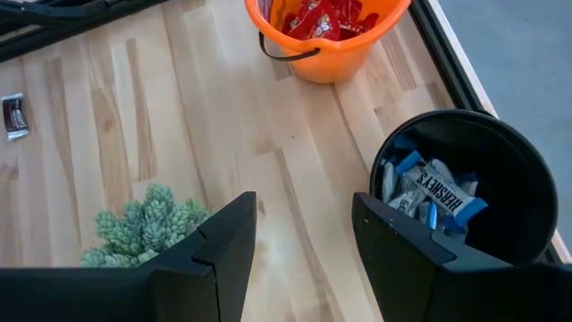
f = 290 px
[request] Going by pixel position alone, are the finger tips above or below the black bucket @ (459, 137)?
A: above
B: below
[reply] B
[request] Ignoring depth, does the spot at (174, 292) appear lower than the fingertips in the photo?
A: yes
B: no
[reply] A
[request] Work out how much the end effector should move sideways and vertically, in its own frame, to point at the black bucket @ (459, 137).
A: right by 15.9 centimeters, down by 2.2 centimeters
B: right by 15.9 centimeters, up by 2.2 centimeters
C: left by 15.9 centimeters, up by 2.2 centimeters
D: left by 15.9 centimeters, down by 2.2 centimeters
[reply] A
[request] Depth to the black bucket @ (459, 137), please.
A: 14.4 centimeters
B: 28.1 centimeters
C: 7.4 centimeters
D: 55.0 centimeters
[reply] B
